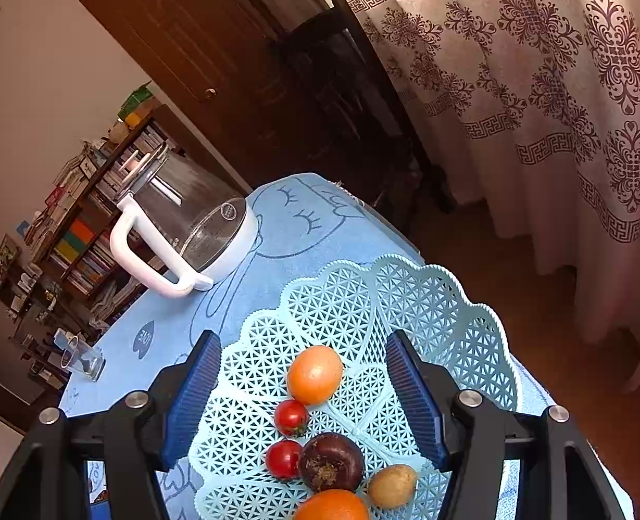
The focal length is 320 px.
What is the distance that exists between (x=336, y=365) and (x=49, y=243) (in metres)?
2.513

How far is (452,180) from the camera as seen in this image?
3.490 ft

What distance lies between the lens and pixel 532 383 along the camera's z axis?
0.156 meters

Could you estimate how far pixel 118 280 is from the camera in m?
2.179

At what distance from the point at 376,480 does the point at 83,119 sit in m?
2.274

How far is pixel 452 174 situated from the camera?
1040mm

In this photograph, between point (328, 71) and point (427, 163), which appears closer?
point (328, 71)

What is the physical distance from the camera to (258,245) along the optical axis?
0.431m

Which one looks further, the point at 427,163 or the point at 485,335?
the point at 427,163

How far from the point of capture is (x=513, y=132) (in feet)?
1.740

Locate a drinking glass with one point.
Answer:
(82, 357)

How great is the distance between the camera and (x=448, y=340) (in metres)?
0.178

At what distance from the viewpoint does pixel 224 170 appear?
188.9 cm

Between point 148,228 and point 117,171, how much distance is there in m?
1.723

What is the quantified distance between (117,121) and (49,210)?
826mm

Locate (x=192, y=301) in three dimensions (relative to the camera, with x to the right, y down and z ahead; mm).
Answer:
(-184, 60, 437)

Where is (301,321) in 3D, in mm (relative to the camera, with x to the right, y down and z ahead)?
(-14, 48, 247)

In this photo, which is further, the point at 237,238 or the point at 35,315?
the point at 35,315
